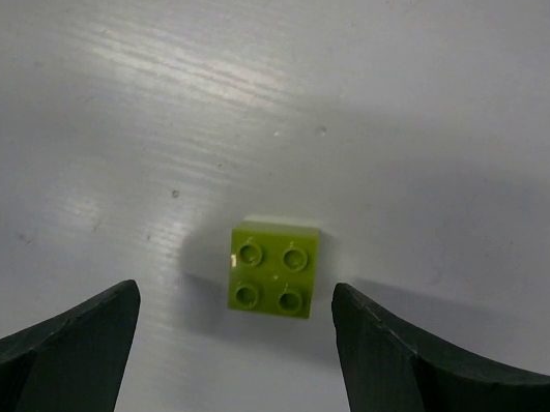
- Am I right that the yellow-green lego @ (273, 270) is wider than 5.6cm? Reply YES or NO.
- NO
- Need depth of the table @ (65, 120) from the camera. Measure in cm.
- about 16.6cm
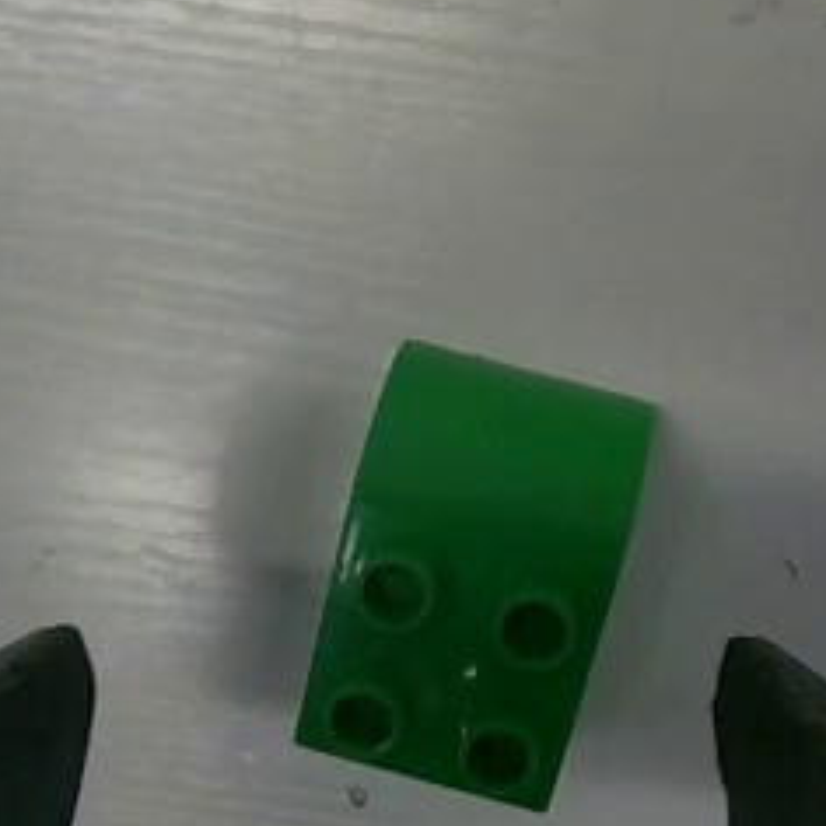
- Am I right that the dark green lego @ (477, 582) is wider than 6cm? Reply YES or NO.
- NO
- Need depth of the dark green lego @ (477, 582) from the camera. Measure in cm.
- about 15.2cm
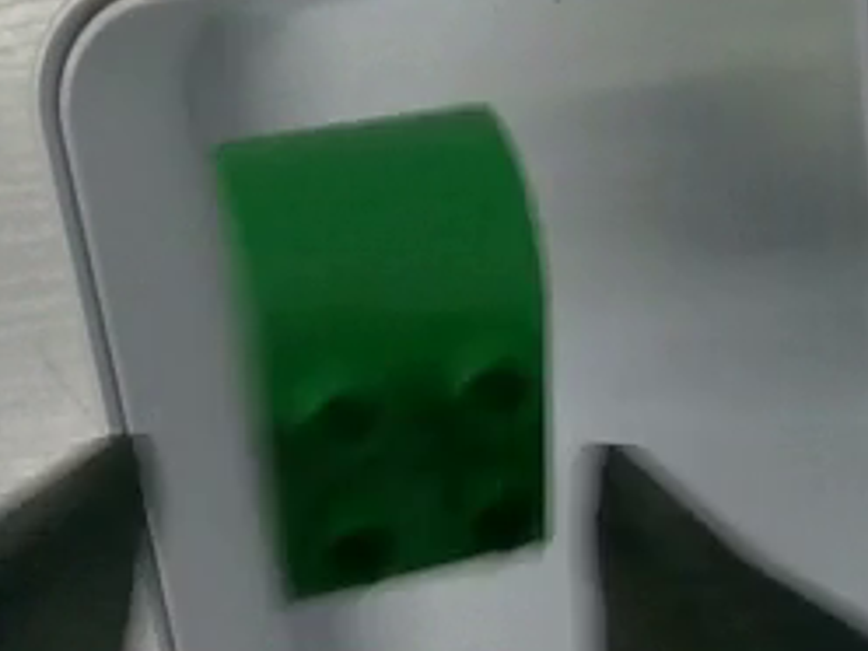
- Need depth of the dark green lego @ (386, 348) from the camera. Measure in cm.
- about 13.4cm
